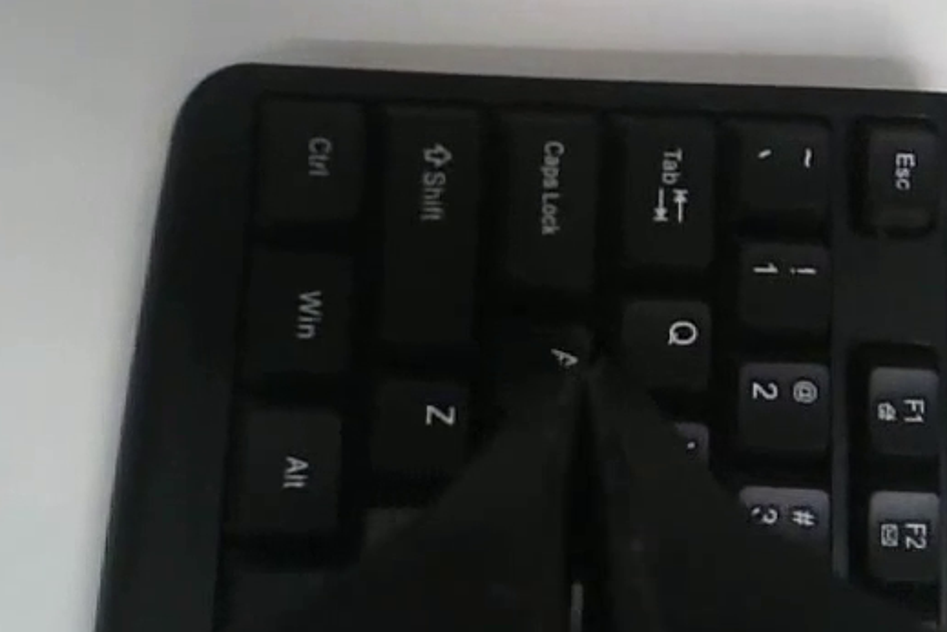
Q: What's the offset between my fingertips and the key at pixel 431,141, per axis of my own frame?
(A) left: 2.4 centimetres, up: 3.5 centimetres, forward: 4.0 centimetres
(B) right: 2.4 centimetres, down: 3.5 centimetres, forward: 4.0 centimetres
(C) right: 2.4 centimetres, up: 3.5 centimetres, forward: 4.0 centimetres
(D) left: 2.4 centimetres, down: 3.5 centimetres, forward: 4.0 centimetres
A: A
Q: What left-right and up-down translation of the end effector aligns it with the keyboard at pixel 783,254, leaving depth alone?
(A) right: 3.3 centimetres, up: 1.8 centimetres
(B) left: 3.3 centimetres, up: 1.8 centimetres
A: A
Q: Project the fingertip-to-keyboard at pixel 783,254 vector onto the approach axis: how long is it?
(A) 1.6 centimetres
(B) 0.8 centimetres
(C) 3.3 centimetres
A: C
